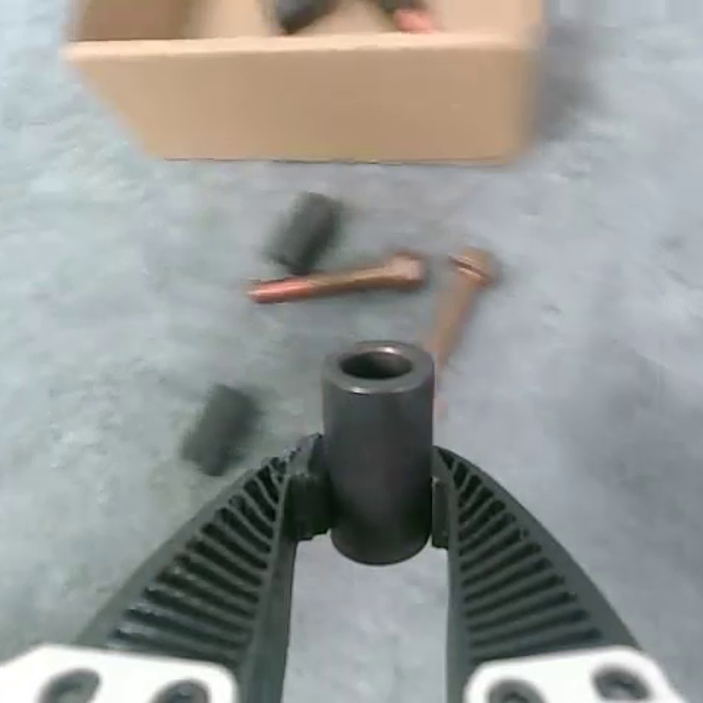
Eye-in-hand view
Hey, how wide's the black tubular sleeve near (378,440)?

2.0 centimeters

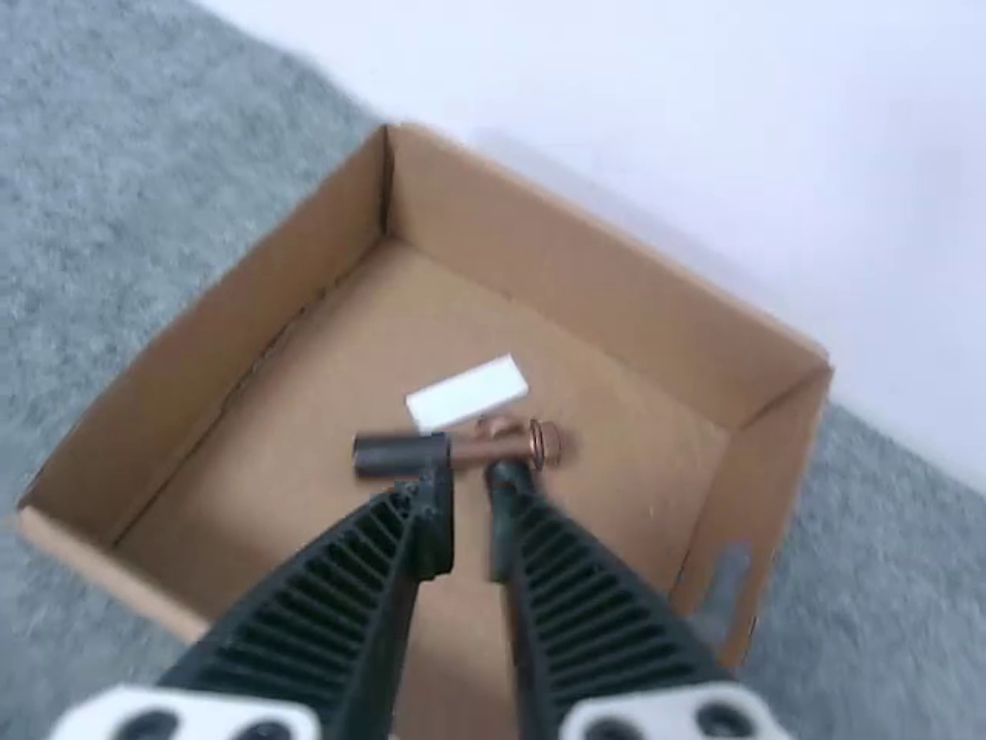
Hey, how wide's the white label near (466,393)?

2.0 centimeters

